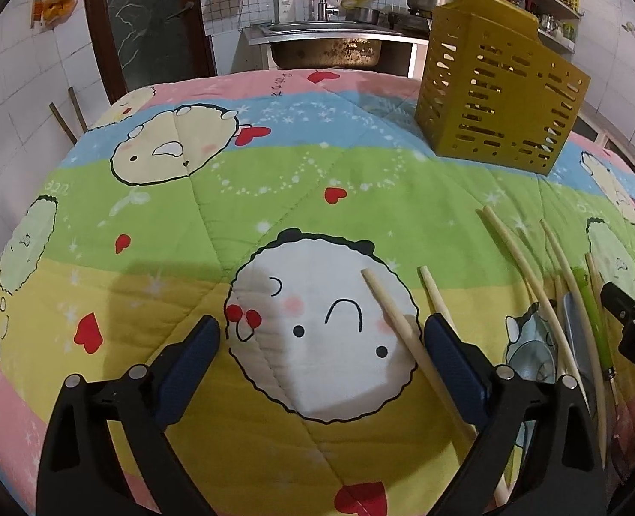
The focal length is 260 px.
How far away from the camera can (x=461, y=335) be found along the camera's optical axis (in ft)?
0.374

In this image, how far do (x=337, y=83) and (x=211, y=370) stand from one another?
315mm

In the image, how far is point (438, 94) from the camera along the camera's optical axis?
0.575 ft

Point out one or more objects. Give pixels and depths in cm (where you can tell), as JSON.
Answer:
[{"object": "green-handled utensil", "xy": [593, 316]}, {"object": "metal spoon", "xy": [533, 354], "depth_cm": 10.1}]

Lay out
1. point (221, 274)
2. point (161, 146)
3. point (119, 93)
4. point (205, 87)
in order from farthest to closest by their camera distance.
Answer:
1. point (119, 93)
2. point (205, 87)
3. point (161, 146)
4. point (221, 274)

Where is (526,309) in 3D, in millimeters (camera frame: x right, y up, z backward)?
(122, -32, -117)

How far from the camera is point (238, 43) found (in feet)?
3.214

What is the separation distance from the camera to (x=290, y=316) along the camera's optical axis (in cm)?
12.2

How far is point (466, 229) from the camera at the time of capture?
0.150 metres

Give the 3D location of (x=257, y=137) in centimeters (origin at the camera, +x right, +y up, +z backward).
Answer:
(-5.1, 10.0, -20.2)

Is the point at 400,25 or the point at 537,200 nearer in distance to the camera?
the point at 537,200

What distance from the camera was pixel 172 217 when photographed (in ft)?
0.505

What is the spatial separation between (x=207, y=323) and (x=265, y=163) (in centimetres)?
12.6

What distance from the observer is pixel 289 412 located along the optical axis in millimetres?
98

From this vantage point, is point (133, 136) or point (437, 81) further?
point (133, 136)

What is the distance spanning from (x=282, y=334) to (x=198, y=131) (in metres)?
0.208

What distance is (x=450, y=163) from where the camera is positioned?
18.9cm

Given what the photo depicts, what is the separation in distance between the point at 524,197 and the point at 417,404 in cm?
18.9
